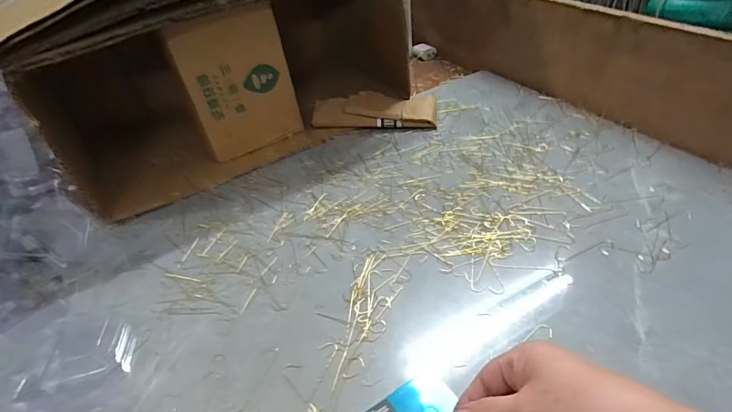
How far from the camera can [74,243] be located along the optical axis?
0.536 meters

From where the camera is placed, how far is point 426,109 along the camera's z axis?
0.693 m

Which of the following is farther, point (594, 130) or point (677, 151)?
point (594, 130)

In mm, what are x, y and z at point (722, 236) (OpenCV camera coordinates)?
(369, 32, 440)

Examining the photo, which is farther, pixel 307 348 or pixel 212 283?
pixel 212 283

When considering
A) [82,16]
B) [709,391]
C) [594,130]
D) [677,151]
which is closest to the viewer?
[709,391]

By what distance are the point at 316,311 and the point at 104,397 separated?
0.656 ft

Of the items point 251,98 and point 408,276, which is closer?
point 408,276

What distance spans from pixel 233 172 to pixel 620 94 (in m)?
0.587

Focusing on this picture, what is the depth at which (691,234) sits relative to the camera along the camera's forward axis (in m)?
0.446

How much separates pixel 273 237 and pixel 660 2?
1.557 metres

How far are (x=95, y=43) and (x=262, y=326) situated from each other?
347mm

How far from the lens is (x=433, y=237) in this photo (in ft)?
1.583

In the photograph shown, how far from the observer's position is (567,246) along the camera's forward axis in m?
0.454

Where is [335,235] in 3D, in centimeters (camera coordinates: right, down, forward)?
(-3.6, 3.5, 50.6)

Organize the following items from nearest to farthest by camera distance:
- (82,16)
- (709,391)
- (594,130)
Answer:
(709,391)
(82,16)
(594,130)

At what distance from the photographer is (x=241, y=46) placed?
59.4 cm

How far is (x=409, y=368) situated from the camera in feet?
1.197

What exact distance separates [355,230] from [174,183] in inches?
11.65

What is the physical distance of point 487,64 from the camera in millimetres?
856

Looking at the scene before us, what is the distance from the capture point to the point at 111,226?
55.9cm

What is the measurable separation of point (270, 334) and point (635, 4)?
5.384 feet

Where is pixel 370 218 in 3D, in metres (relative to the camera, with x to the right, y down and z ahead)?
(0.006, 0.015, 0.523)
